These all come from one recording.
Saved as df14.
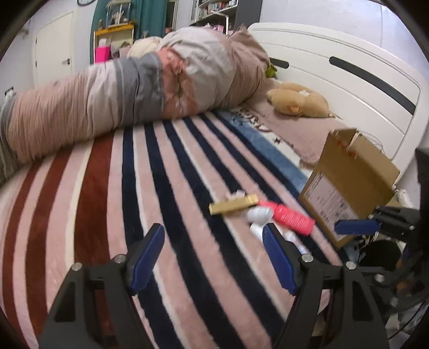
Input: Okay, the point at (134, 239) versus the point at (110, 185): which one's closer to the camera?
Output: That's the point at (134, 239).
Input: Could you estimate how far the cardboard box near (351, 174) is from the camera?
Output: That's 19 cm.
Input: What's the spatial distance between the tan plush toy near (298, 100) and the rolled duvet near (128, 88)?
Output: It comes to 55 cm.
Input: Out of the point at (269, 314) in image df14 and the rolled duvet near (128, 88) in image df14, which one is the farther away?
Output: I'd go with the rolled duvet near (128, 88) in image df14.
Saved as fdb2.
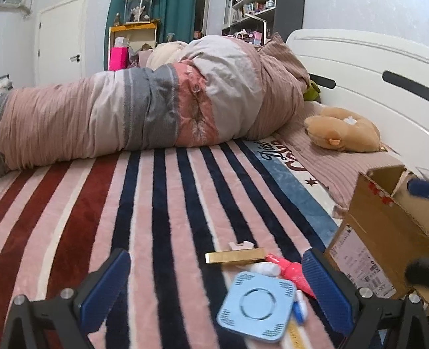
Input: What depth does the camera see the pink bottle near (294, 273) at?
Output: It's 25 cm away.
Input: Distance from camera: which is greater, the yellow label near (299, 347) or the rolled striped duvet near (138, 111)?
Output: The rolled striped duvet, by depth.
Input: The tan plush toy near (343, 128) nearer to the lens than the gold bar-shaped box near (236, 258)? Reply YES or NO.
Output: NO
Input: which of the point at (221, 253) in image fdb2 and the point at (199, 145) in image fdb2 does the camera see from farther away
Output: The point at (199, 145) in image fdb2.
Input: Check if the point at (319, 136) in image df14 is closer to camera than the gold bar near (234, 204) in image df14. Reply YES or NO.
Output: NO
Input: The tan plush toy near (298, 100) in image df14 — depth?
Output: Its depth is about 48 cm.
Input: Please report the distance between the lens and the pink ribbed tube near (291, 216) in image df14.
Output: The pink ribbed tube near (291, 216) in image df14 sits about 27 cm away.
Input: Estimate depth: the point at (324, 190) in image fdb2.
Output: Looks like 47 cm.
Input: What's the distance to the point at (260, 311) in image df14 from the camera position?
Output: Its depth is about 17 cm.
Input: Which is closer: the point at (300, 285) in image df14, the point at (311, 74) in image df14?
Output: I'd say the point at (300, 285) in image df14.
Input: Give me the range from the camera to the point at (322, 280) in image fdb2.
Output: The camera is 8 cm from the point at (322, 280) in image fdb2.
